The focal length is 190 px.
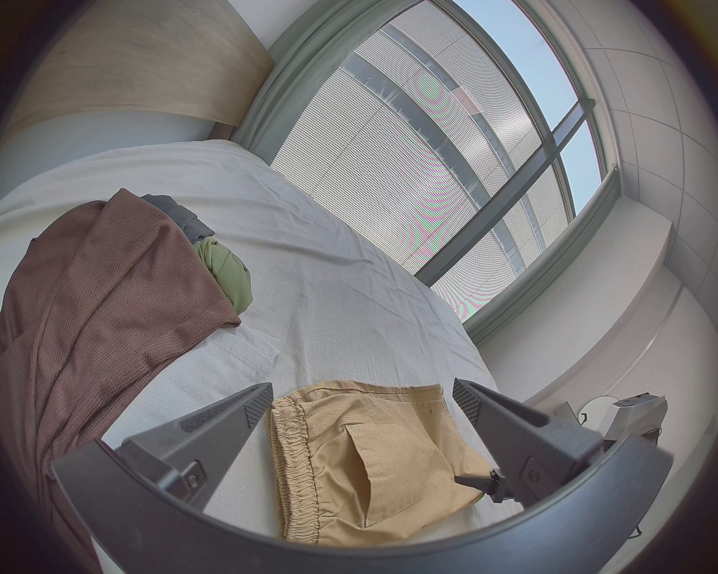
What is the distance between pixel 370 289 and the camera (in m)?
0.637

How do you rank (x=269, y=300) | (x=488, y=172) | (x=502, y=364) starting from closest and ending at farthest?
(x=269, y=300) < (x=488, y=172) < (x=502, y=364)

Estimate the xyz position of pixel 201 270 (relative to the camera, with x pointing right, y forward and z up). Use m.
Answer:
(-0.189, 0.193, 0.020)

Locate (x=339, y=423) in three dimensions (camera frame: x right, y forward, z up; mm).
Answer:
(-23, 201, -162)

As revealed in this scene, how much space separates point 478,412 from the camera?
0.065m

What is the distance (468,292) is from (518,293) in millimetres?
534

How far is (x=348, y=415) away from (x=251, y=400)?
0.632 ft

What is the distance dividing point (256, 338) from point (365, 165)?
115.3cm

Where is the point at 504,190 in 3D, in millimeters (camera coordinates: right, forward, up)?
(1110, 1171, 745)

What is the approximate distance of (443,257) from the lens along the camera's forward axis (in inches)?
56.25

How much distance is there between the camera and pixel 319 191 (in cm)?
109.3

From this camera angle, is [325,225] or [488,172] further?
[488,172]

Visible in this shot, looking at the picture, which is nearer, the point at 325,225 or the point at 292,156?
the point at 325,225

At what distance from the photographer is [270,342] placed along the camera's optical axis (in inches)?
10.21

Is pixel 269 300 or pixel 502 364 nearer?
pixel 269 300

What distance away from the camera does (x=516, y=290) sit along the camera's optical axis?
1.492 metres

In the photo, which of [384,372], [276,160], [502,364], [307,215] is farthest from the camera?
[502,364]

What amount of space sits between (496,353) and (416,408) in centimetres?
189.4

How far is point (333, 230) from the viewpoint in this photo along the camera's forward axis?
81.9 centimetres

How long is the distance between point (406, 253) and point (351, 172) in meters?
0.701

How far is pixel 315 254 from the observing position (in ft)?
1.761

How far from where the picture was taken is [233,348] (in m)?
0.187

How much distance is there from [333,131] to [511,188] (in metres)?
1.320
